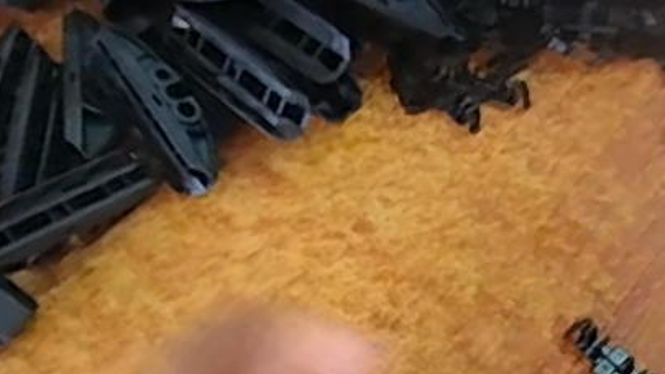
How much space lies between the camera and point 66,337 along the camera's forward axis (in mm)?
345

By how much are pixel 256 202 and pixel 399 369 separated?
0.285 feet

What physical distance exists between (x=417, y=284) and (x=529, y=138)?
74 millimetres

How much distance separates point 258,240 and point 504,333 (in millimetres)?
97

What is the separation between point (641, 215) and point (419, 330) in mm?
92

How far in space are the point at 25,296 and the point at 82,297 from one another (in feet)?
0.062

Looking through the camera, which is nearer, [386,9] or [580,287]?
[580,287]

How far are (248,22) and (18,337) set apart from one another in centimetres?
14.0

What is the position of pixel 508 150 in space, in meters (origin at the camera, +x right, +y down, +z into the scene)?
(0.067, -0.014, 0.359)

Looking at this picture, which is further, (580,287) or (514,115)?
(514,115)

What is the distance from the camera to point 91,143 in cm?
36.9

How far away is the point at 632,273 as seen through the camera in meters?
0.325

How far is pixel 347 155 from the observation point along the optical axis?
368mm

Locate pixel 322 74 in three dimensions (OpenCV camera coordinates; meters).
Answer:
(-0.003, -0.041, 0.357)

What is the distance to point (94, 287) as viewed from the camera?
354 millimetres

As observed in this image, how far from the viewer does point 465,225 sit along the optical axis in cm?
34.5

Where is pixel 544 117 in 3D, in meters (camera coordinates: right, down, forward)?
(0.083, -0.027, 0.365)

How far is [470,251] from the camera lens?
0.339 metres

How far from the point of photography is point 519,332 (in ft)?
1.051

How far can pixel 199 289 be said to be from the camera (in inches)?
13.66
